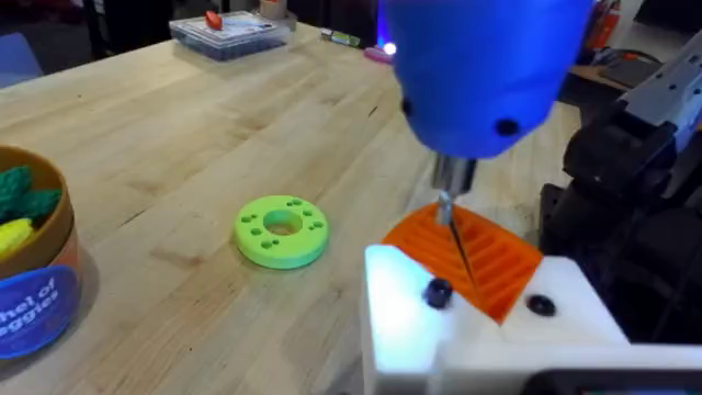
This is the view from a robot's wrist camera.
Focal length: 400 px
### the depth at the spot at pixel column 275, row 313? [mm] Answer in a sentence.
The spot at pixel column 275, row 313 is at a depth of 326 mm.

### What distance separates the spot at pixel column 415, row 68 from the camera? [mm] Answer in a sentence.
From the viewpoint of this photo, the spot at pixel column 415, row 68 is 91 mm away.

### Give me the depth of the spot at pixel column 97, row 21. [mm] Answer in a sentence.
Seen from the camera, the spot at pixel column 97, row 21 lies at a depth of 2417 mm.

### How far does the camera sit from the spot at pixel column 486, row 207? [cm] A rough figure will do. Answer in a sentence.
The spot at pixel column 486, row 207 has a depth from the camera of 50 cm.

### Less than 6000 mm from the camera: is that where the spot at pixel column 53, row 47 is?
Yes

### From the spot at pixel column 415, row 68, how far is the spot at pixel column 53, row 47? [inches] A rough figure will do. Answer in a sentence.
The real-world distance between the spot at pixel column 415, row 68 and the spot at pixel column 53, row 47 is approximately 128 in.

